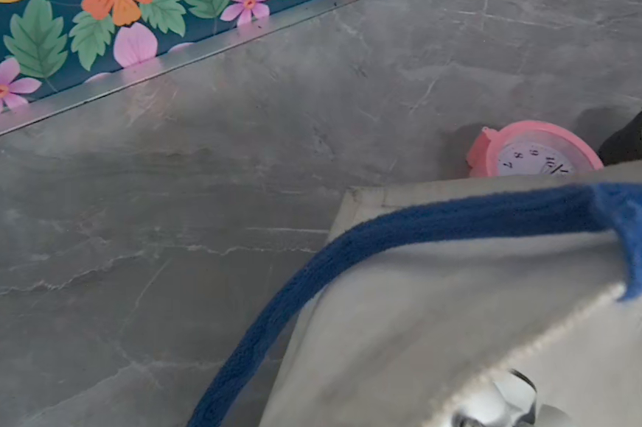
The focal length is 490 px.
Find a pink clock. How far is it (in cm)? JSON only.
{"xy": [533, 147], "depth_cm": 42.7}
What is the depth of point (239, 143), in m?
0.444
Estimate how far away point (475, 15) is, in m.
0.547
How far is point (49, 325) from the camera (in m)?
0.358
